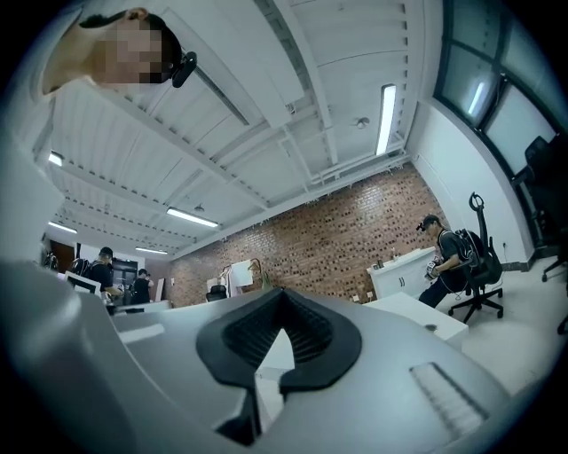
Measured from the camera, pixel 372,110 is 146.0 centimetres away.
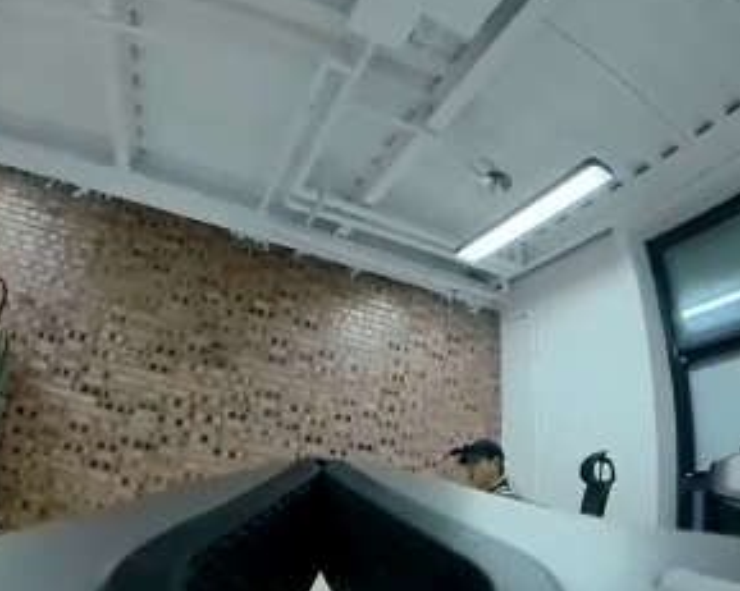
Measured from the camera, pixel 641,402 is 218.0 centimetres away.
